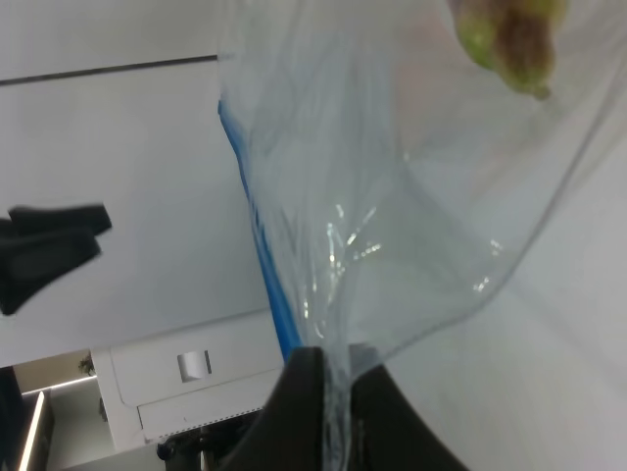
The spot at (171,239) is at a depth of 0.757 m.
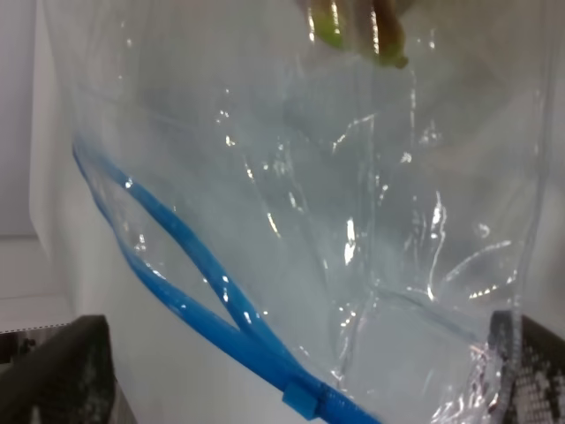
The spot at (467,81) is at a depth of 0.152 m.
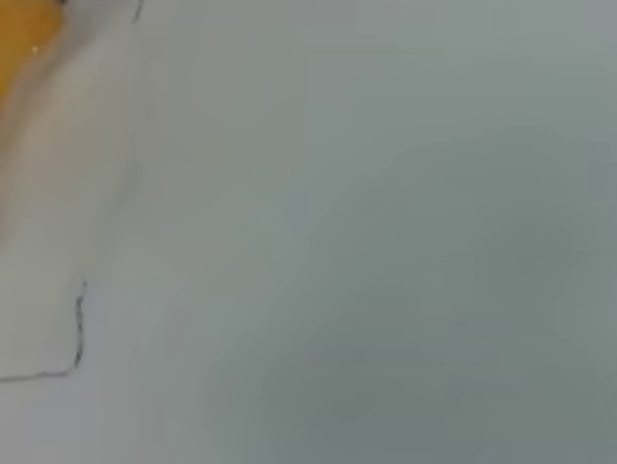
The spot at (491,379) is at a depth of 0.449 m.
